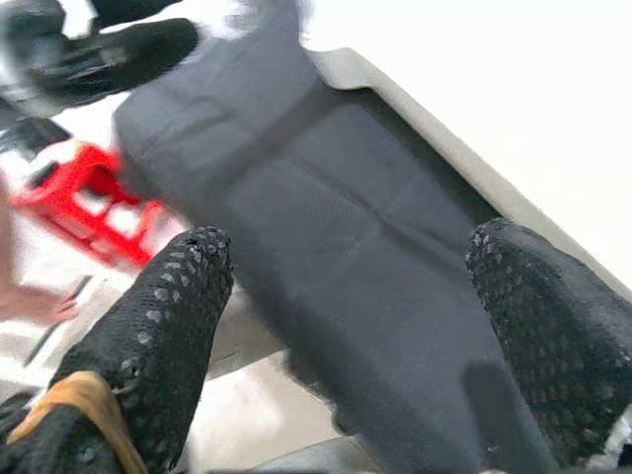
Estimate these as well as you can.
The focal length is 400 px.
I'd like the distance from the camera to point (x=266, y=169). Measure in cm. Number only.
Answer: 29.1
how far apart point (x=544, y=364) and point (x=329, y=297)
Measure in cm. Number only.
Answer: 15.9
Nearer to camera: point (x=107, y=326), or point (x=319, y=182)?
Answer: point (x=107, y=326)
